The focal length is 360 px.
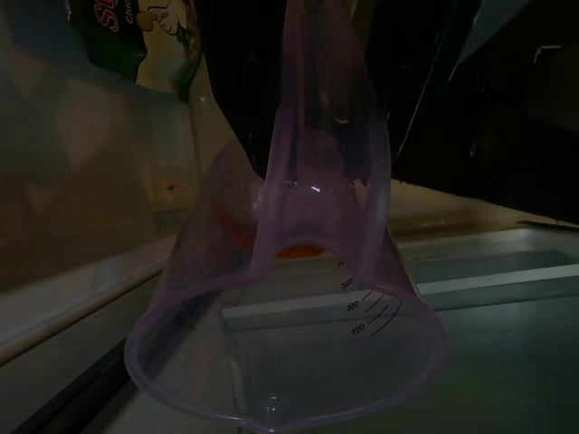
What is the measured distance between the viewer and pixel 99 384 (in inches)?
7.07

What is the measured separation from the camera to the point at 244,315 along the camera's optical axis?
0.37 m

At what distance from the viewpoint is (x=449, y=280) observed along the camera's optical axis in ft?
1.12

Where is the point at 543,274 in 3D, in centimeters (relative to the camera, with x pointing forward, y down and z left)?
(35.9, 5.3, -25.6)

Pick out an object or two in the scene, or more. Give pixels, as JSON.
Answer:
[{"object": "transparent pink measuring jug", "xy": [298, 299]}, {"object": "snack packet", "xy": [118, 31]}]

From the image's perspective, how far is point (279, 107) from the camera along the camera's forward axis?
7.3 cm

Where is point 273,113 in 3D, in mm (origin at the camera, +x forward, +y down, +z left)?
(72, -22, 3)

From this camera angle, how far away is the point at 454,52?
0.07m

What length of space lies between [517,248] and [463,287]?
24.4cm

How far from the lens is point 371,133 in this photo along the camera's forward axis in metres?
0.08

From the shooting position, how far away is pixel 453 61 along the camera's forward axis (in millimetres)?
66

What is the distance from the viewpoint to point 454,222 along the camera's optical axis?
62.1 cm
